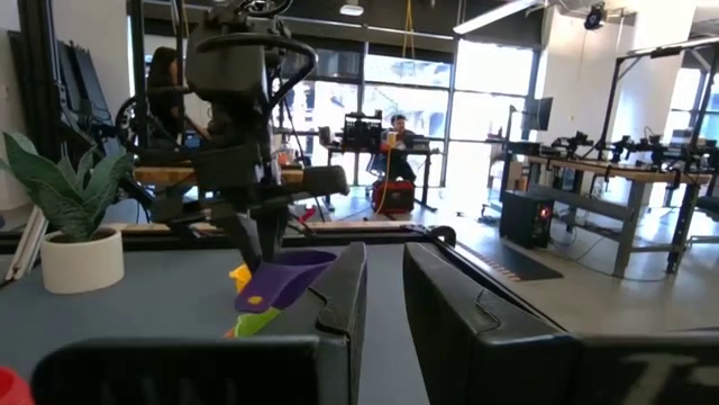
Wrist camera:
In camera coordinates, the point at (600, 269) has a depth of 286 centimetres.
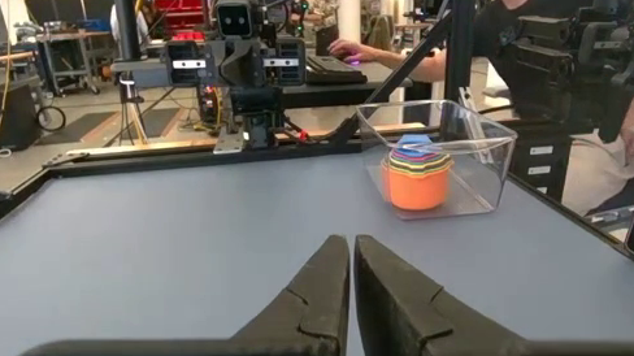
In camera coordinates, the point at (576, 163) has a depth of 90 centimetres.
